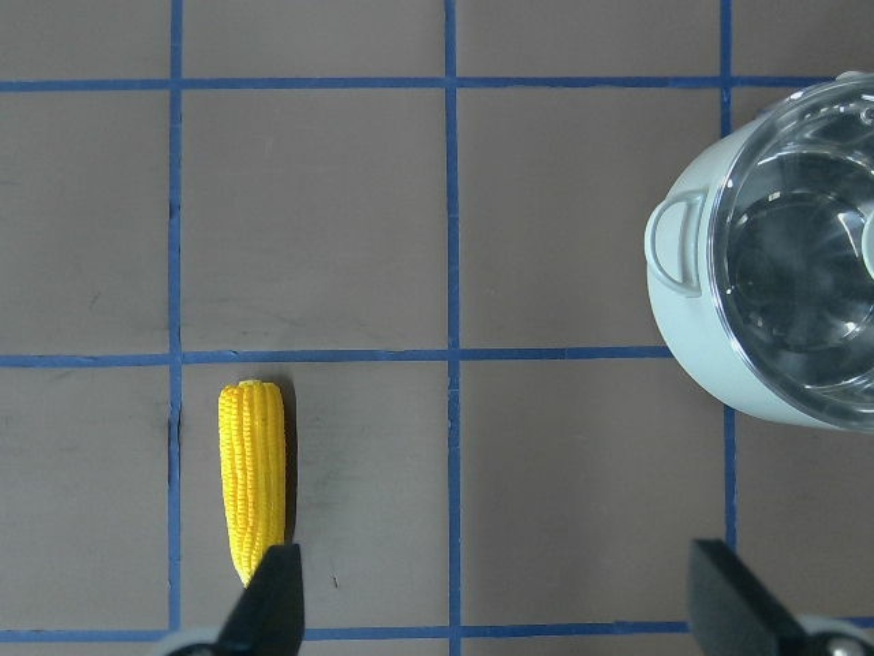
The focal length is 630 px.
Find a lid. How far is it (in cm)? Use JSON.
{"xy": [790, 246], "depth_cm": 50.1}
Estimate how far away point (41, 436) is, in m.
0.542
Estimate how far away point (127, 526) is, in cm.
54.2
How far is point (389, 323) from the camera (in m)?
0.548
